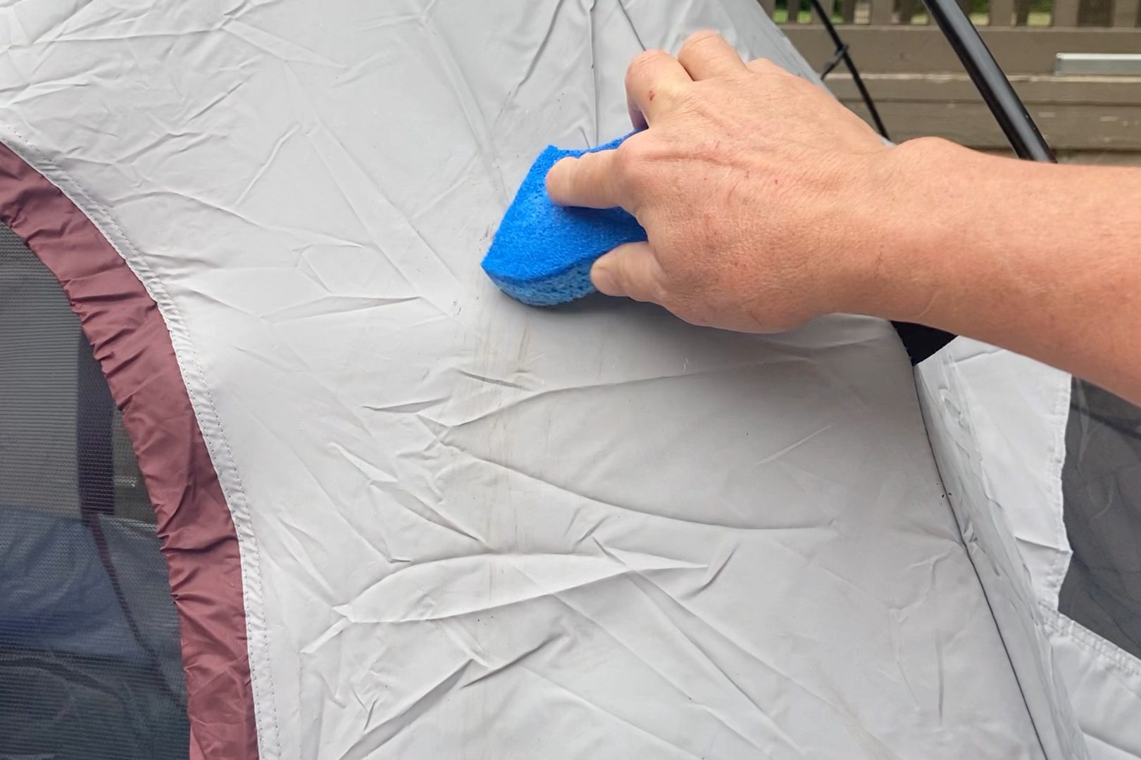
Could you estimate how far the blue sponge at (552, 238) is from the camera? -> 46.4 cm
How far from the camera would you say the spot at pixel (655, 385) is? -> 46.9 cm
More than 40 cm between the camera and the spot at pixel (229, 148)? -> Yes
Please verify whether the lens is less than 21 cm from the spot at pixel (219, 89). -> No
